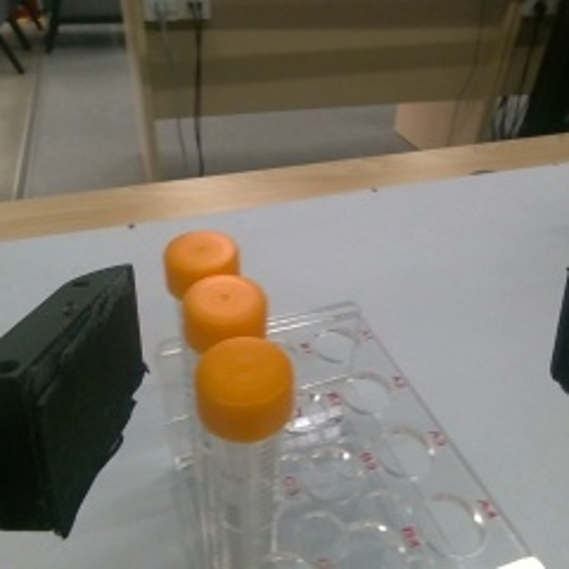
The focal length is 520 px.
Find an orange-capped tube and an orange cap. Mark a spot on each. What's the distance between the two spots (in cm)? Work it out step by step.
Orange-capped tube: at (226, 299), depth ≈ 12.4 cm
Orange cap: at (243, 371), depth ≈ 10.6 cm
Difference across the image ≈ 1.5 cm
Depth difference = 12.4 - 10.6 = 1.8 cm
Total distance = sqrt(difference across the image^2 + depth difference^2) = sqrt(1.5^2 + 1.8^2) = 2.3 cm
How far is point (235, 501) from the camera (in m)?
0.124
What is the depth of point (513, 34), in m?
1.596
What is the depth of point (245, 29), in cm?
139.2
